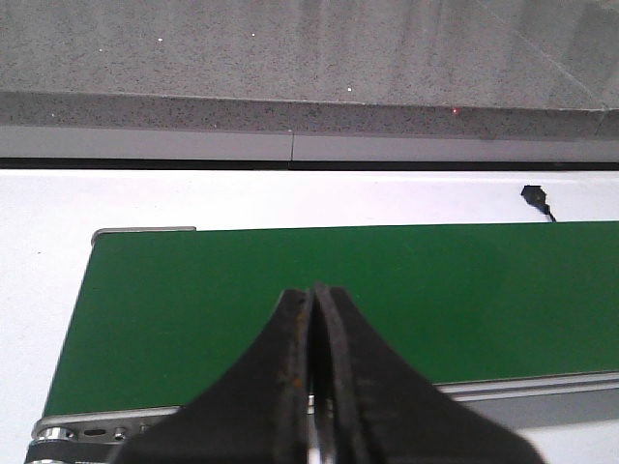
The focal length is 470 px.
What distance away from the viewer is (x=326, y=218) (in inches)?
20.64

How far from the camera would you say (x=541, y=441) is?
0.345m

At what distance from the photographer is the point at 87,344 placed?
30.3 cm

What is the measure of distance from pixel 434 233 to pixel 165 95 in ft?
1.023

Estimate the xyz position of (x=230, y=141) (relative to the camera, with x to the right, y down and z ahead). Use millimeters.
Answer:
(-94, -82, 561)

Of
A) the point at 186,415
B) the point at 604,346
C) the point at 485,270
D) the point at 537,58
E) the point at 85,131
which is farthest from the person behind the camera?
the point at 537,58

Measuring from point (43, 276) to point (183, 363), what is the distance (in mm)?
206

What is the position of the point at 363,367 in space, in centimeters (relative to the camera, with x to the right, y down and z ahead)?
(0.9, 2.6, 7.8)

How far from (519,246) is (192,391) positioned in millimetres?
291

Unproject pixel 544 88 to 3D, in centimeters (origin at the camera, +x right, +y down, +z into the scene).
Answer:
(29.9, -15.7, 61.3)

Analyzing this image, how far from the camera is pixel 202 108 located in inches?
20.46

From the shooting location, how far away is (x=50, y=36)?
595mm

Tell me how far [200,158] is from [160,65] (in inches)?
4.59

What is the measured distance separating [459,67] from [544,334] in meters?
0.420

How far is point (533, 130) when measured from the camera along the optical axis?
587 millimetres

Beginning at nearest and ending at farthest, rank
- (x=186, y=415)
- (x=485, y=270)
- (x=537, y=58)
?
(x=186, y=415) → (x=485, y=270) → (x=537, y=58)

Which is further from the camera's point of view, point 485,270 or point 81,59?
point 81,59

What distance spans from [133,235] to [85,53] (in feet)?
0.994

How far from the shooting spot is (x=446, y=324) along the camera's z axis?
1.116 feet

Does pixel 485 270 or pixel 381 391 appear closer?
pixel 381 391

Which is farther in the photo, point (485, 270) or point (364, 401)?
point (485, 270)

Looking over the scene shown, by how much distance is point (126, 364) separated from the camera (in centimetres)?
29.5

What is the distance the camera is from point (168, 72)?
0.547 m
